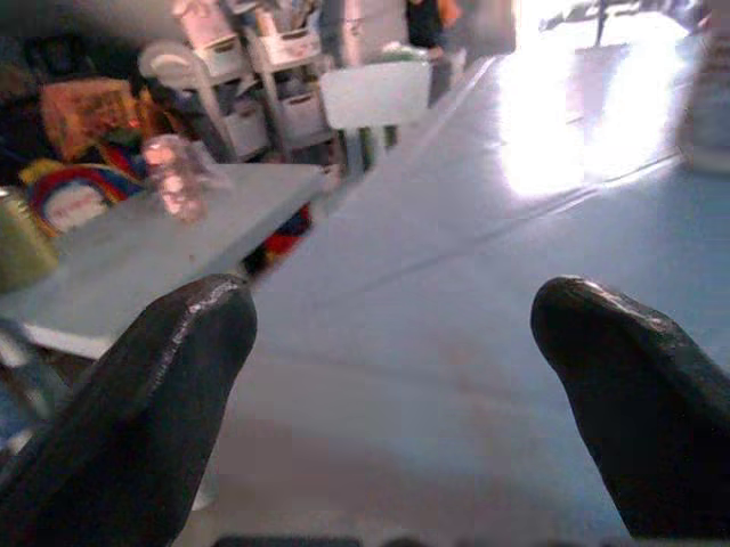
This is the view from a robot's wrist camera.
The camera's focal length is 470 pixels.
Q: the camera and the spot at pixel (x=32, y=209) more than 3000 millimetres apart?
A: No
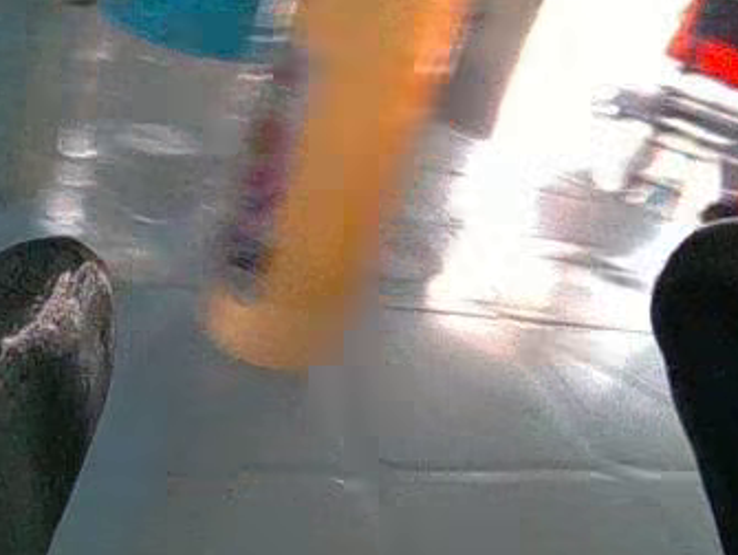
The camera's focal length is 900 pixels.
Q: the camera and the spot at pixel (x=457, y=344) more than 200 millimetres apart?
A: Yes
